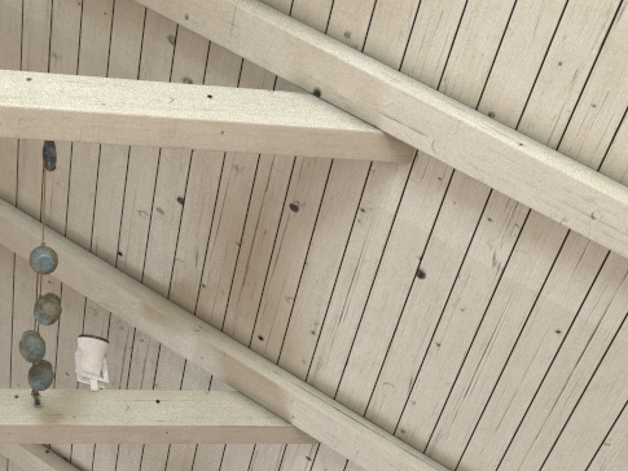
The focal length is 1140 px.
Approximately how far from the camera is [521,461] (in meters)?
1.82

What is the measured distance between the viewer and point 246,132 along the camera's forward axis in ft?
5.32

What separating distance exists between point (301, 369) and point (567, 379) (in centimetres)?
49

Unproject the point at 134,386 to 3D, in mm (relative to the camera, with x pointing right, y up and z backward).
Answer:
(-361, -298, -2270)

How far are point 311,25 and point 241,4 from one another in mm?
104

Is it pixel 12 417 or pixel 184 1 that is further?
pixel 12 417

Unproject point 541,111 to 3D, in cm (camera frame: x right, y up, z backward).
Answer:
(30, 15, -157)

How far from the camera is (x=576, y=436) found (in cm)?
175

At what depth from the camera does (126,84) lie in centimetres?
162

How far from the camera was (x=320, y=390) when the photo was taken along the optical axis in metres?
2.00

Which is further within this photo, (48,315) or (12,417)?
(12,417)

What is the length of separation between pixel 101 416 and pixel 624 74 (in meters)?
0.99

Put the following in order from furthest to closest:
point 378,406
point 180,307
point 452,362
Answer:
point 180,307 → point 378,406 → point 452,362

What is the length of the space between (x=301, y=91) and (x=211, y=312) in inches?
19.0

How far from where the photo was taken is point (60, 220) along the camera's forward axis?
7.14 ft

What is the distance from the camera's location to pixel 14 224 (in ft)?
7.17

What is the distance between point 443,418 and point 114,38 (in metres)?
0.81

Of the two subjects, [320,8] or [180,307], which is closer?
[320,8]

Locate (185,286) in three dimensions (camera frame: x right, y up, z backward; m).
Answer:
(-0.23, -0.09, -2.07)

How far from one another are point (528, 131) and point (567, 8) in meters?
0.17

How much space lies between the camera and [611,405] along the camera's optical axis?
1694 millimetres

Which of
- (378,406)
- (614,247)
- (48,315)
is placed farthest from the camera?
(378,406)

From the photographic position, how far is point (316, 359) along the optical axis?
1.97 m
